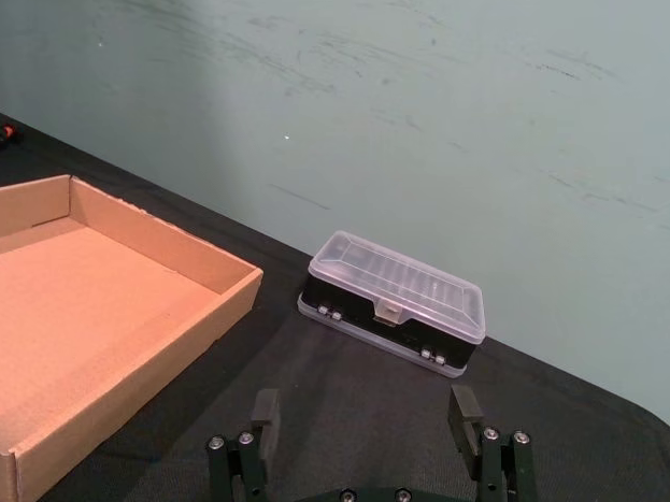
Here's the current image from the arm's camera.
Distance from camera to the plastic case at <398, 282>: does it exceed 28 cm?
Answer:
yes
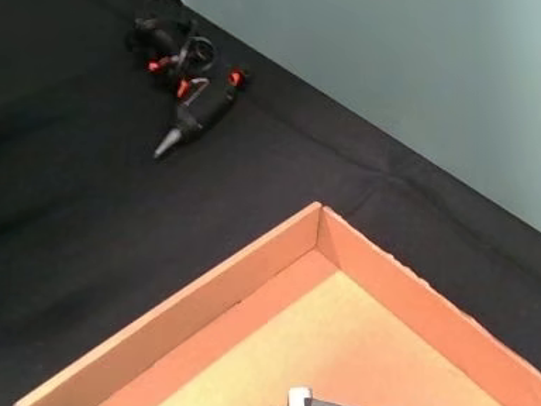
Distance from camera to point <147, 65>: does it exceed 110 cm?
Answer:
no
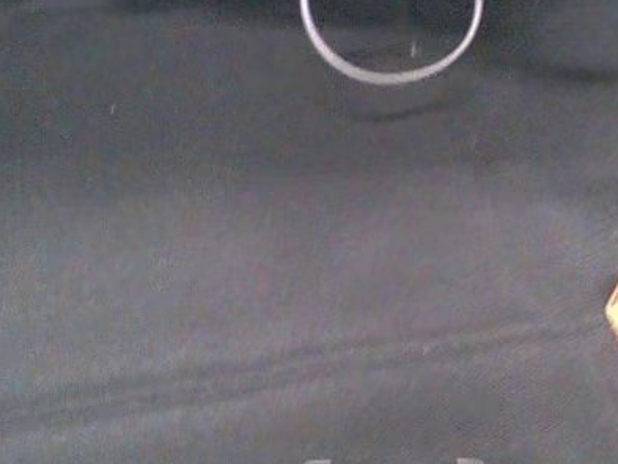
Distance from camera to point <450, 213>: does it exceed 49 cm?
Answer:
no
